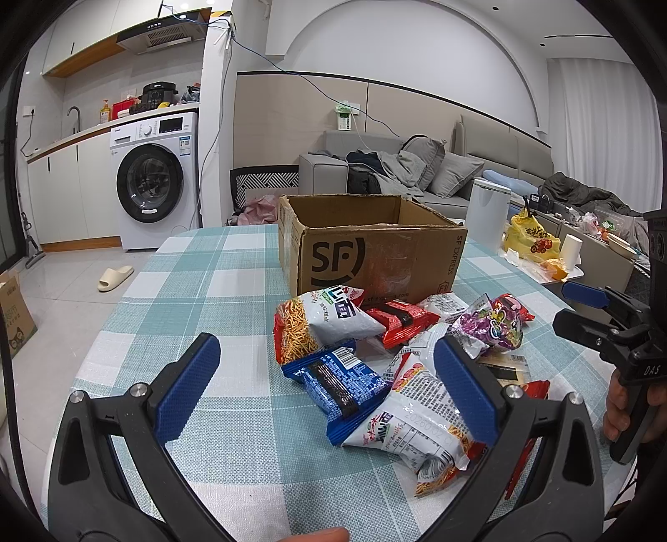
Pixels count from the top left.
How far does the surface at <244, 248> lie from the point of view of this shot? 0.43 m
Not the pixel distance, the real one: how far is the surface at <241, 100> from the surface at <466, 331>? 2.05 m
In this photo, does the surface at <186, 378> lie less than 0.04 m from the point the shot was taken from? No
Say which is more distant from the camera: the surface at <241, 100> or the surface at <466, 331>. The surface at <241, 100>
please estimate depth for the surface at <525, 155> 2.06 m
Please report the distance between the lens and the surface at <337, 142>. 1.76 m
